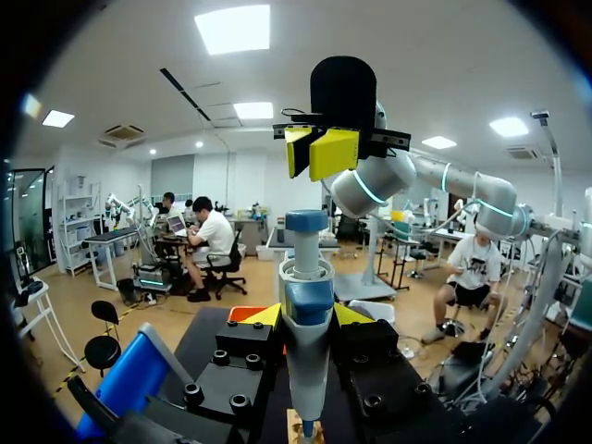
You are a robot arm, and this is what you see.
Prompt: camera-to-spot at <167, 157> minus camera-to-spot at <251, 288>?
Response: 6.7 feet.

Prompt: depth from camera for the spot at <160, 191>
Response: 15.4 feet.

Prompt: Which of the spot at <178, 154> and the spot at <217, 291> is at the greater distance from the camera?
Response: The spot at <178, 154>.

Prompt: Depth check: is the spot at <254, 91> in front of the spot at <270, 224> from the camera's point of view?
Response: Yes.

